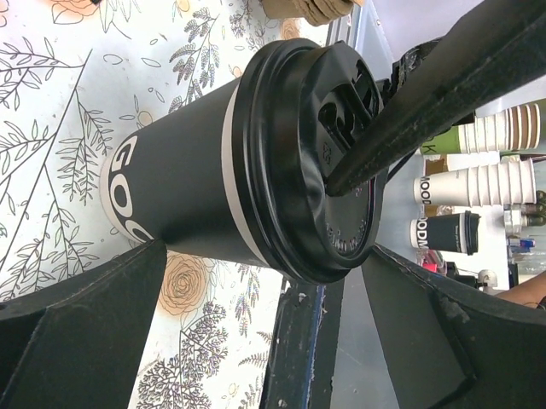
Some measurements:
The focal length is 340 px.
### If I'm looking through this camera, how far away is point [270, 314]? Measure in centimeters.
Approx. 27.4 cm.

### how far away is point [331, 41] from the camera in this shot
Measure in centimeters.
Approx. 41.6 cm.

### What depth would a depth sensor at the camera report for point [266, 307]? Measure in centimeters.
Approx. 27.2 cm.

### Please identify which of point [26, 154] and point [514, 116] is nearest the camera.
Point [26, 154].

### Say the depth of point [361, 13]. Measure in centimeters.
Approx. 51.4 cm.

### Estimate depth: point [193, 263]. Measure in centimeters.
Approx. 21.1 cm.

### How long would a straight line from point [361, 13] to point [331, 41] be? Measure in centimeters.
Approx. 15.1 cm.

